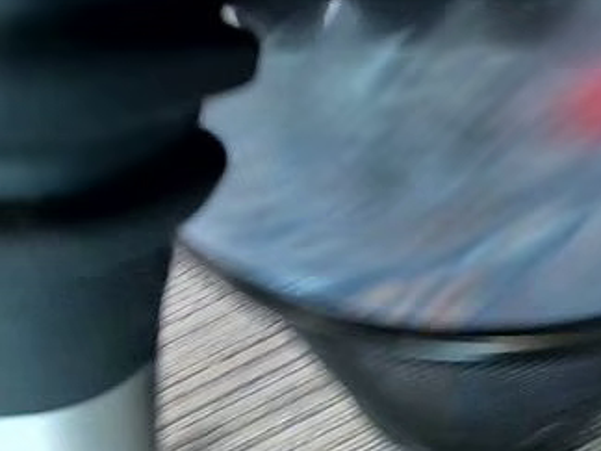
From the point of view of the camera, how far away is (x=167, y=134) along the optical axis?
68 millimetres

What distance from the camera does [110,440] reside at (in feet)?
0.340

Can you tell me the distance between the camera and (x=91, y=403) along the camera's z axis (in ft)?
0.299

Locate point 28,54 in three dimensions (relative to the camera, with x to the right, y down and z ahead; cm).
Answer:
(-2.5, -1.6, 5.7)

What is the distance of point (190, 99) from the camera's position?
0.223ft

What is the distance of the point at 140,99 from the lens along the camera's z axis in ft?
0.209

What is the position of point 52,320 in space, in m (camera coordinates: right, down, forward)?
(-0.033, 0.013, 0.075)

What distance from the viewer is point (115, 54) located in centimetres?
6.3

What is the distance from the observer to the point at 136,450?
11.8 centimetres

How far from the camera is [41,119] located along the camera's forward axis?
5.8 centimetres

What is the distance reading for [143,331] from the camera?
3.70 inches

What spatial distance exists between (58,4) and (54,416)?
0.063 metres

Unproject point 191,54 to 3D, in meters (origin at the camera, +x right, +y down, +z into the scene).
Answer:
(-0.012, -0.018, 0.067)

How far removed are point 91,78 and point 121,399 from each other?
0.060 metres
